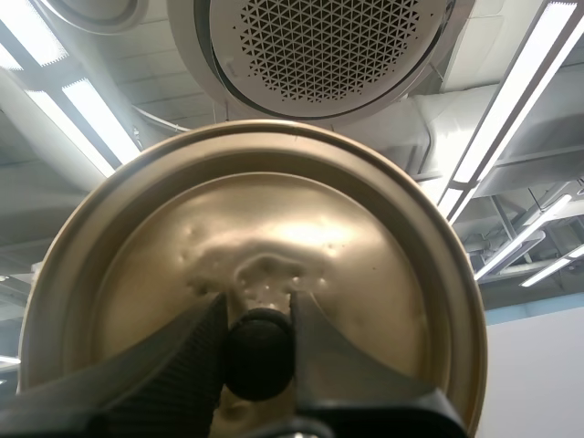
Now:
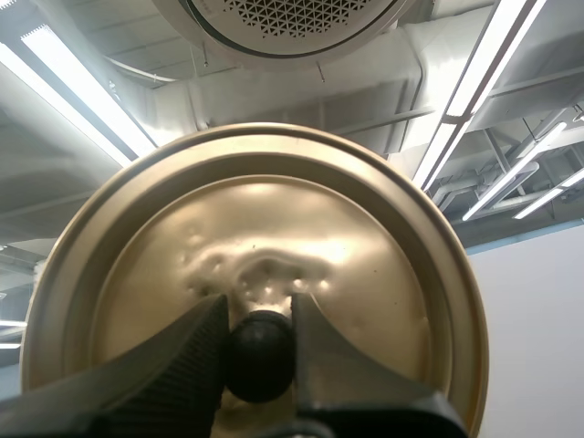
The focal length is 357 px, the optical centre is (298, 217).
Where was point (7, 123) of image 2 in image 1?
[33, 160]
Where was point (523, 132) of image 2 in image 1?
[528, 201]
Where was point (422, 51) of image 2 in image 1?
[431, 121]
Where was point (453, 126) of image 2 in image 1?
[460, 191]
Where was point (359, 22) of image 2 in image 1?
[372, 93]
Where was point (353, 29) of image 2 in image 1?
[367, 99]
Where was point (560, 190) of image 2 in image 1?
[568, 260]
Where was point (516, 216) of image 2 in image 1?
[523, 284]
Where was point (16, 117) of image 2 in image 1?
[43, 155]
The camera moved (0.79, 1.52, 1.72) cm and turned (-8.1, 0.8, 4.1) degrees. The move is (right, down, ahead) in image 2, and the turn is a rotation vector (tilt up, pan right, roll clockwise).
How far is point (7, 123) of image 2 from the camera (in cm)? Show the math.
Same point in image 1: (33, 160)
Lens distortion: small
Corrected for the turn = (33, 160) rotated by (8.1, -0.8, -4.1) degrees = (12, 126)
Parallax in x = 12 - 7 = 5 px, too small to triangulate
Depth ≈ 185.0 cm
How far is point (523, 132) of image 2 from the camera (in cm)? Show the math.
Same point in image 1: (528, 201)
Lens distortion: small
Corrected for the turn = (528, 201) rotated by (8.1, -0.8, -4.1) degrees = (522, 134)
Parallax in y = 134 - 132 = 2 px, too small to triangulate
Depth ≈ 366.1 cm
